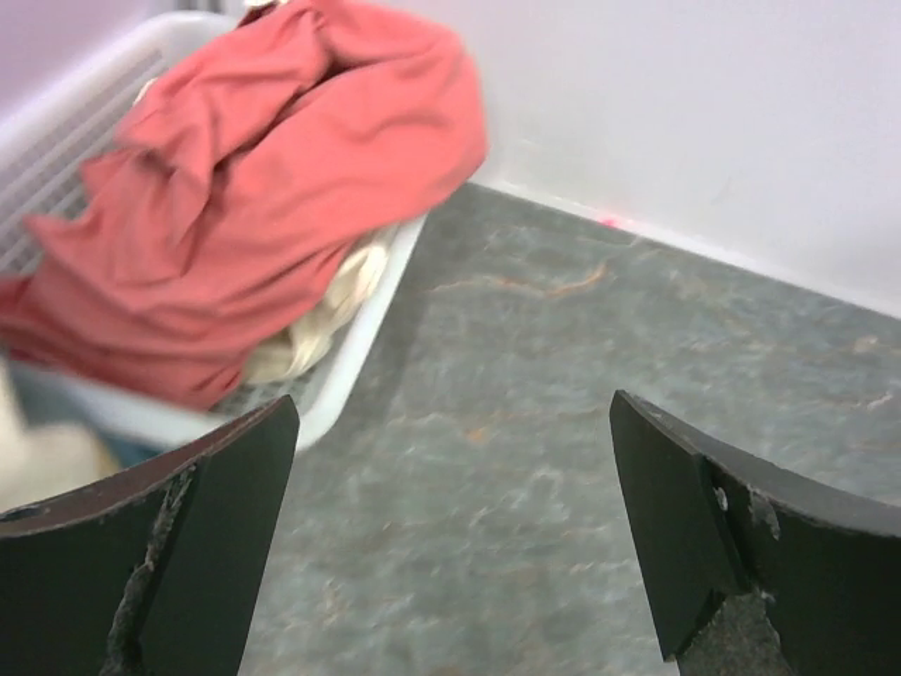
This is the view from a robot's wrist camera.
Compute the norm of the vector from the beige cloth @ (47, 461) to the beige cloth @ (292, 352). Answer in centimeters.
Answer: Roughly 17.8 cm
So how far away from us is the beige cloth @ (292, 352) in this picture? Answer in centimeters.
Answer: Roughly 36.3 cm
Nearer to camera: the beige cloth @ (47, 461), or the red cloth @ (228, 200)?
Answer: The beige cloth
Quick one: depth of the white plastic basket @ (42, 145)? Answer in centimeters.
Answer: Roughly 35.3 cm
